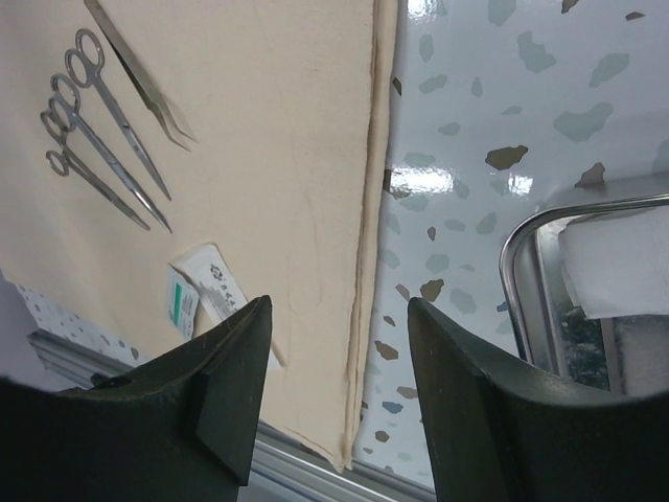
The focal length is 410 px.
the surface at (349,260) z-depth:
0.270 metres
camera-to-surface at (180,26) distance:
0.252 metres
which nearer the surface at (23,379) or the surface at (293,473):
the surface at (293,473)
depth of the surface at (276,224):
0.289 metres
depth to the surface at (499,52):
0.180 metres
